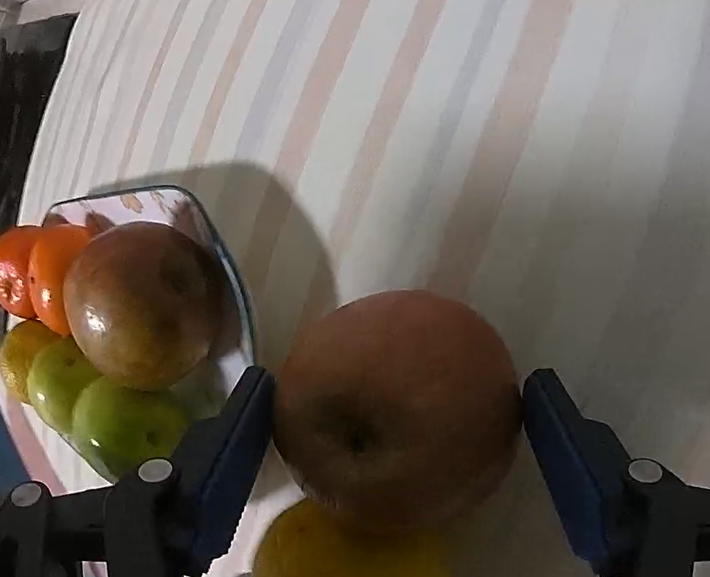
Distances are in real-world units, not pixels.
Question: Please compute the straight-line distance between the spot at pixel (457,251) and the spot at pixel (183,258).
Answer: approximately 9.7 cm

Question: Please estimate how far the spot at pixel (136,408) lies from the spot at pixel (590,272).
Answer: approximately 17.4 cm

Question: How far is the spot at pixel (183,258) from me, looking through this camera?
Answer: approximately 16.5 cm

Question: The spot at pixel (157,464) and the spot at pixel (586,399): distance?
Answer: approximately 11.0 cm

Question: From the camera, how far is the spot at pixel (590,272)?
Answer: approximately 12.1 cm

Question: Give me the depth of the spot at pixel (457,251).
Answer: approximately 14.4 cm

Question: For my depth test, please say which of the spot at pixel (136,408) and the spot at pixel (586,399) is the farther object.
Answer: the spot at pixel (136,408)

Question: How far off is the spot at pixel (157,464) from whoever took this picture?
Answer: approximately 7.6 cm

